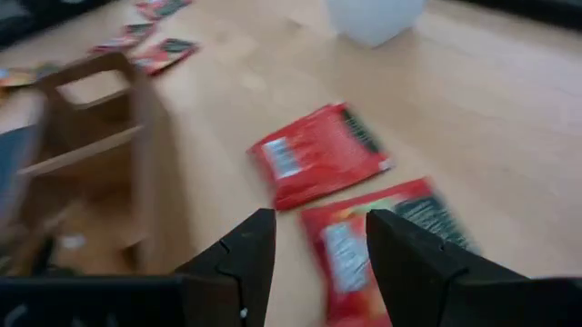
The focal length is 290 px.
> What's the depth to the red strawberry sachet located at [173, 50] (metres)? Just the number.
0.347
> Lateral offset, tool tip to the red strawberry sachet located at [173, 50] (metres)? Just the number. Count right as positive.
-0.155
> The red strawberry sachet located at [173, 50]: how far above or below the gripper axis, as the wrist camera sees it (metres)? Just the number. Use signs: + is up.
0.062
